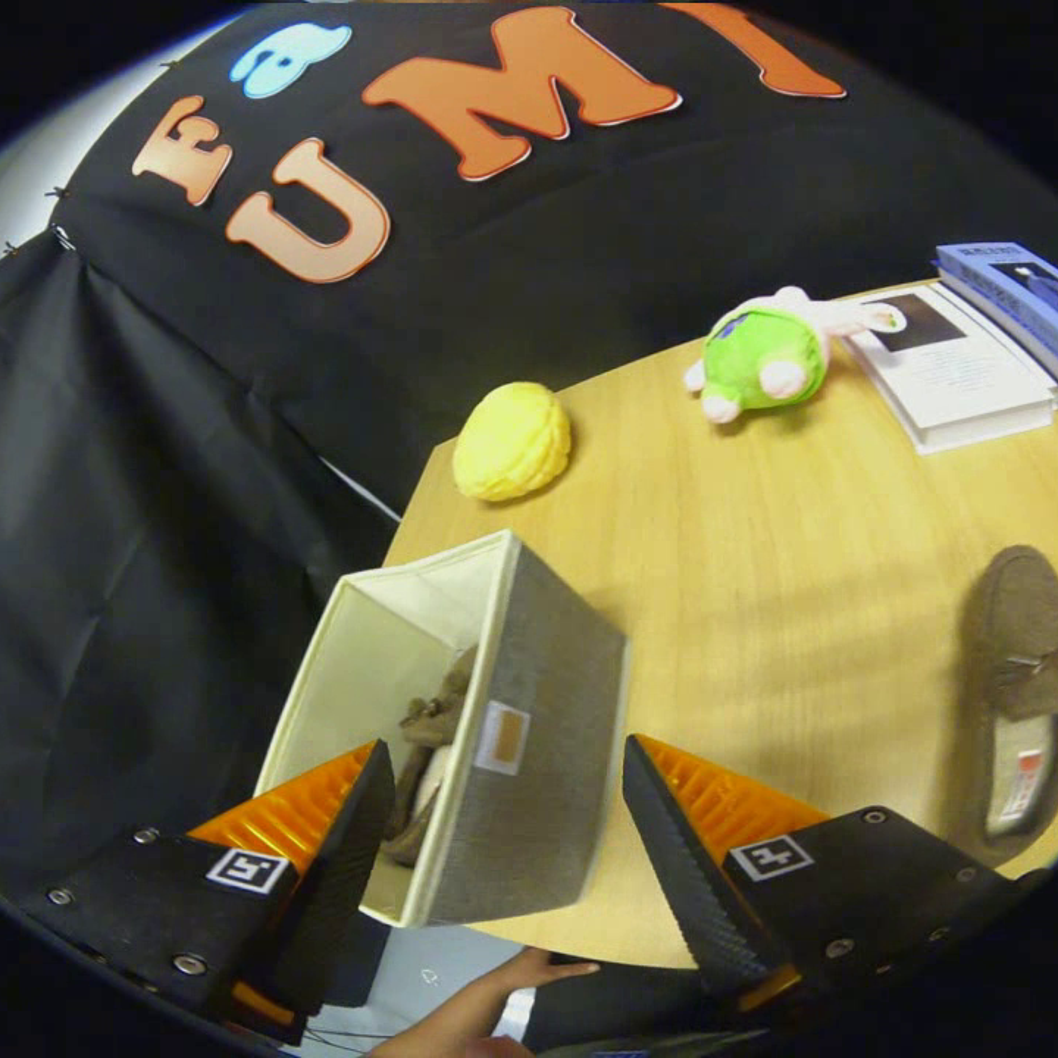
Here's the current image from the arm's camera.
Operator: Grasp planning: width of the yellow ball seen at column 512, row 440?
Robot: about 15.3 centimetres
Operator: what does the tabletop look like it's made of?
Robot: Light-coloured wood
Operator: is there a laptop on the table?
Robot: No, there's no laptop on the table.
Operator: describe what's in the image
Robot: A gripper with orange and black fingers is over a table holding a grey bin with a brown shoe inside, another brown shoe, a yellow plush, a green and pink stuffed toy and some books, with large letters on a black cloth behind.
